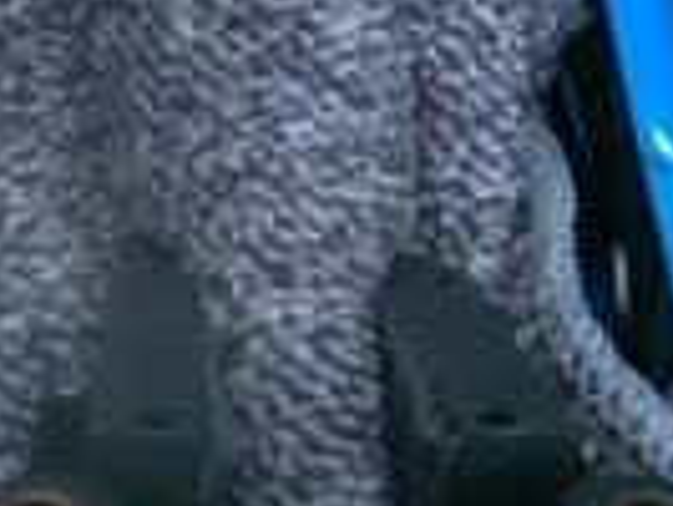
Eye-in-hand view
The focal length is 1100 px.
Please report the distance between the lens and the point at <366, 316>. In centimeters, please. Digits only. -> 8.5
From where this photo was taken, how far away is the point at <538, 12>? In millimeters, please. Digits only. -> 107
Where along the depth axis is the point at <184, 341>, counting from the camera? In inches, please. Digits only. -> 3.1
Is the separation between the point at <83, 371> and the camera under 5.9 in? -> yep
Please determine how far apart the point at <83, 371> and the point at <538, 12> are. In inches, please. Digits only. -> 2.1
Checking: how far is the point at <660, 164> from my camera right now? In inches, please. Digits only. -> 4.8
